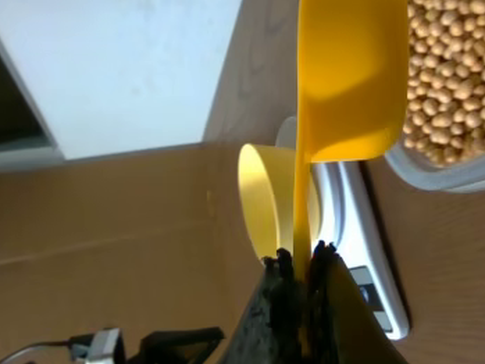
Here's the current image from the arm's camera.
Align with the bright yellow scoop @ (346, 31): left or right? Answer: right
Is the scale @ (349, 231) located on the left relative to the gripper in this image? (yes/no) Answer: No.
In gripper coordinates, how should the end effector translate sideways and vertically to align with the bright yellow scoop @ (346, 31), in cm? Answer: right: 1.3 / up: 4.7
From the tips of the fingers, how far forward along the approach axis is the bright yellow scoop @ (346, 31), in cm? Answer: 3.9
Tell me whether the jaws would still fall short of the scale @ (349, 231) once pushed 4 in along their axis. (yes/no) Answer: Yes.
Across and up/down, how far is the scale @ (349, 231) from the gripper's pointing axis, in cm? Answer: right: 4.9 / down: 17.1
